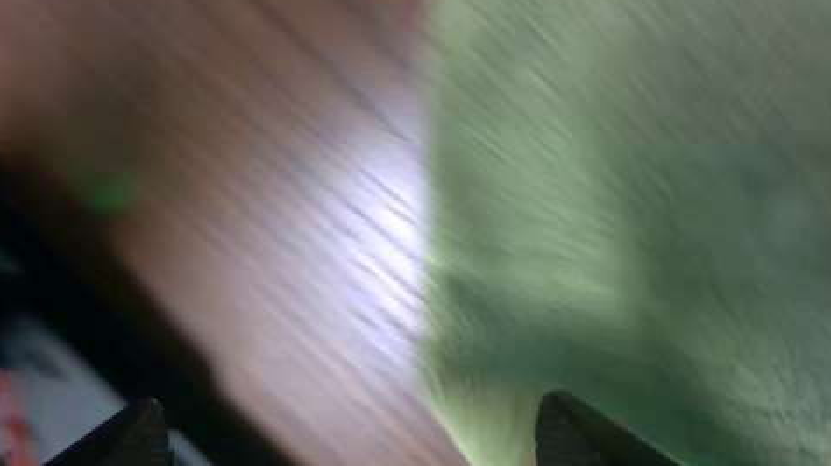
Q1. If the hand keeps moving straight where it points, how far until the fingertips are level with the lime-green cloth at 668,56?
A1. Still 0.05m.

